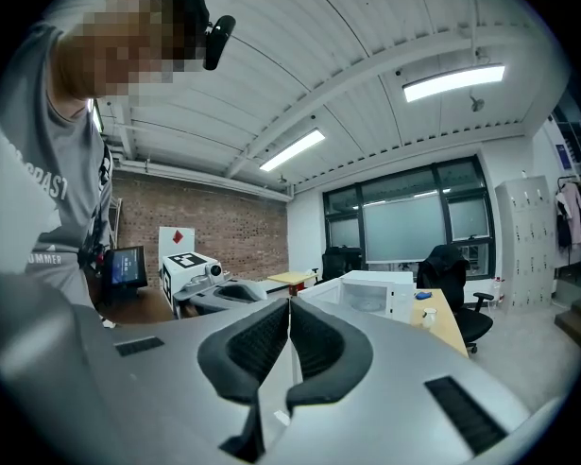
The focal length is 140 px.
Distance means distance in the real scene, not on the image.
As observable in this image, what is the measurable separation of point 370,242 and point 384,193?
1.183 metres

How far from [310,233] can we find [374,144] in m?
2.556

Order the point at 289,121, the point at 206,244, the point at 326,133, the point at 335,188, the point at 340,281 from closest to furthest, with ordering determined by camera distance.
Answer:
the point at 340,281, the point at 289,121, the point at 326,133, the point at 206,244, the point at 335,188

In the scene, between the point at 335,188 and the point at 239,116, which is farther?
the point at 335,188

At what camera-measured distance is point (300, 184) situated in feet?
12.867

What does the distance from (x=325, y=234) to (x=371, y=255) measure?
127.0cm

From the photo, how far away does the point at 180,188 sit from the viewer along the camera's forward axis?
7.861 ft

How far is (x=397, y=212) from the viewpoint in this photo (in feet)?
8.599

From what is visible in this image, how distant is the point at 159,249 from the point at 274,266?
2782 mm

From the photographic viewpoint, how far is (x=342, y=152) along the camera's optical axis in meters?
2.489

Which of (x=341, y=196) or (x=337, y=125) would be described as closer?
(x=337, y=125)

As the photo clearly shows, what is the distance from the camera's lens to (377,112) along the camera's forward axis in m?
1.442

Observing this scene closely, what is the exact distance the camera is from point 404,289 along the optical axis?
0.621 meters

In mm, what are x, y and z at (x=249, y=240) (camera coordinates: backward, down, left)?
(-3446, 201, 998)

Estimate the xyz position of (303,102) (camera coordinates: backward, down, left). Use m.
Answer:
(-1.293, -1.498, -0.151)

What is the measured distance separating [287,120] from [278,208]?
2.791m

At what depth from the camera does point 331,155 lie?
102.69 inches

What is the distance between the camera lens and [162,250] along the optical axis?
1.681m

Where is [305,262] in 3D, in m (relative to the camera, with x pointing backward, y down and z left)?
(-3.876, 0.819, -0.413)

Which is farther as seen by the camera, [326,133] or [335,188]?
[335,188]

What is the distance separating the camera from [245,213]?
11.204ft

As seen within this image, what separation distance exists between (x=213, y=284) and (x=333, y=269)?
122.24 inches

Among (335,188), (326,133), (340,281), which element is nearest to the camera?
(340,281)
